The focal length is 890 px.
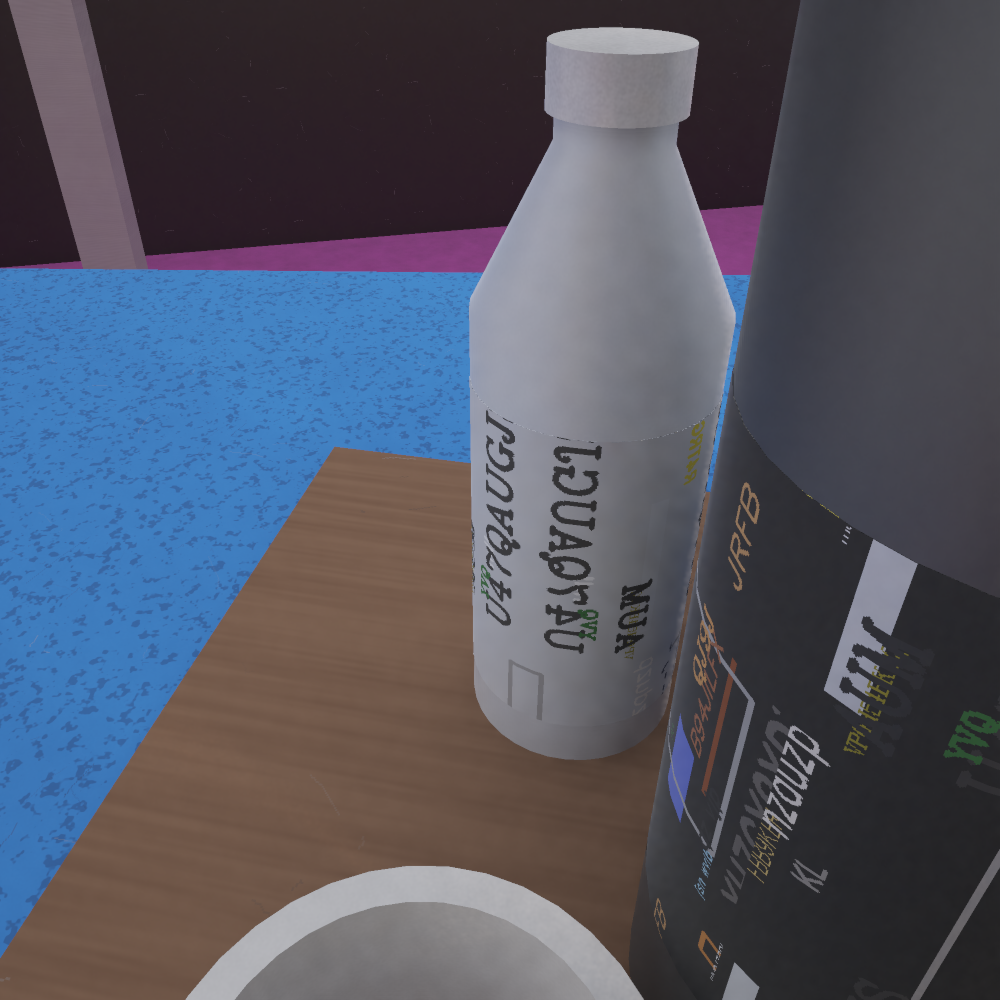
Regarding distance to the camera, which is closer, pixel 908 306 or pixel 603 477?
pixel 908 306

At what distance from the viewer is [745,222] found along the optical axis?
9.732ft

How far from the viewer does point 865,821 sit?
116 mm

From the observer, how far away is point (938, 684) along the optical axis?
9.9 centimetres

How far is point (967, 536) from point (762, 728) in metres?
0.047

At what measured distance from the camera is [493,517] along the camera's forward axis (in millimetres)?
224

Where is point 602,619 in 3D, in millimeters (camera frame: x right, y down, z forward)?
(26, 31, 228)

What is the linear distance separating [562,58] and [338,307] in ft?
1.196

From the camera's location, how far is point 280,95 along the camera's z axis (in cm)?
252.6

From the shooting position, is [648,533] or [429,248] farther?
[429,248]

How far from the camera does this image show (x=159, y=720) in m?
0.272

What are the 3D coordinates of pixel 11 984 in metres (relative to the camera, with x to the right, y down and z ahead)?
(-0.114, 0.113, 0.209)

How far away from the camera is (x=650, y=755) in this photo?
26.3cm

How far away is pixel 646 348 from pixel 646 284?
1.3 cm

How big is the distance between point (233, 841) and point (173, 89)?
104.61 inches

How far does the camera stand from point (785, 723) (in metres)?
0.120

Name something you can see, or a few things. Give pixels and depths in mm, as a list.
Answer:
- bottle [594,405]: 191 mm

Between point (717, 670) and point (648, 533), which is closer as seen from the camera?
point (717, 670)
